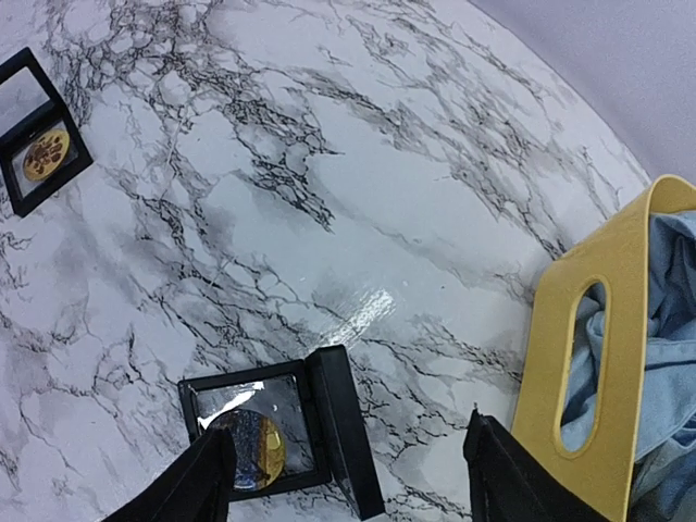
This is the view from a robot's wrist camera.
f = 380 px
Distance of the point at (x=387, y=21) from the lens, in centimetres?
roughly 31 centimetres
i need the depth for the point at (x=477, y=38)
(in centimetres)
roughly 32 centimetres
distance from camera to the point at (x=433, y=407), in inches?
roughly 8 inches
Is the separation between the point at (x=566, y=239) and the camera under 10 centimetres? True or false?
false
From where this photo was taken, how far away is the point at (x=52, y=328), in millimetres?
roughly 181 millimetres
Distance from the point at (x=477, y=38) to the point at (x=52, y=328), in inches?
roughly 17 inches
